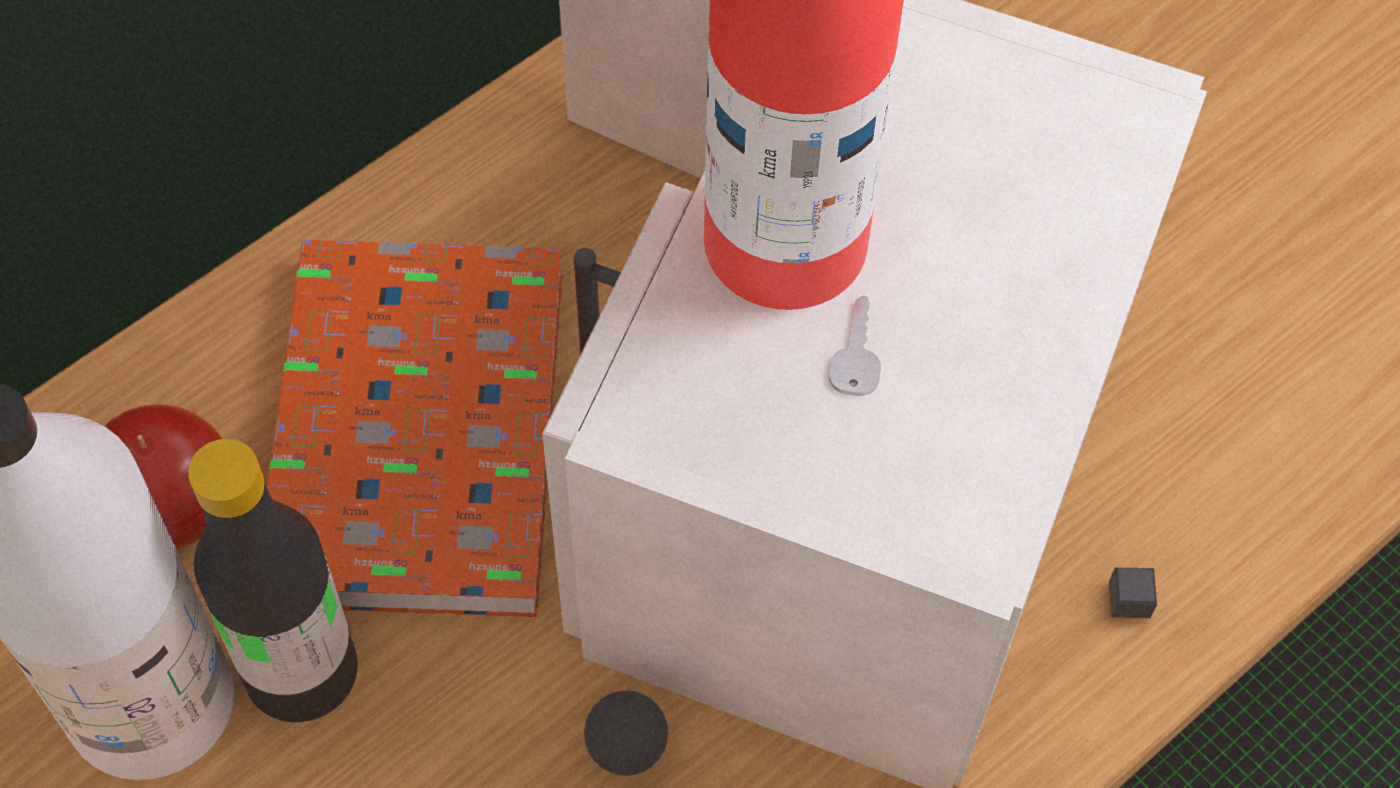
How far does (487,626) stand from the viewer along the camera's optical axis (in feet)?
3.885

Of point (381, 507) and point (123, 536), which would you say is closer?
point (123, 536)

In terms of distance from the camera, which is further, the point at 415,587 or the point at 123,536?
the point at 415,587

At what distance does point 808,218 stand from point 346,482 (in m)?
0.363

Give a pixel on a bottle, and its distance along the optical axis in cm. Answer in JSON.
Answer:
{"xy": [269, 589], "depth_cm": 102.6}

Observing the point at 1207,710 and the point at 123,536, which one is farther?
the point at 1207,710

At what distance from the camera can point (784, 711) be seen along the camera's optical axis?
113.0cm

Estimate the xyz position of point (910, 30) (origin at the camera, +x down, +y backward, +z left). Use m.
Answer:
(-0.177, -1.089, -0.103)

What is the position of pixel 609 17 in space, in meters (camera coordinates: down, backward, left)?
(-0.207, -1.230, 0.050)

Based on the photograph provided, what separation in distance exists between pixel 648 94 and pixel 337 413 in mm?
254

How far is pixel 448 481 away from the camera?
3.926ft

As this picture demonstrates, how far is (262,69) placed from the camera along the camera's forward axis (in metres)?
1.642

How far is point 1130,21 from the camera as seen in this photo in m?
1.383

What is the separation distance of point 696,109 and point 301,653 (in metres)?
0.387

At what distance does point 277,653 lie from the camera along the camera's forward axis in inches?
42.33

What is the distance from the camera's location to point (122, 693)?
3.421 feet

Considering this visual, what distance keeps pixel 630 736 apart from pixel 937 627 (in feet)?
0.681

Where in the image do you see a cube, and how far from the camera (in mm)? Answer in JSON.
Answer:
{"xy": [1132, 592], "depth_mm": 1175}

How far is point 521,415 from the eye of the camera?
1.216 metres
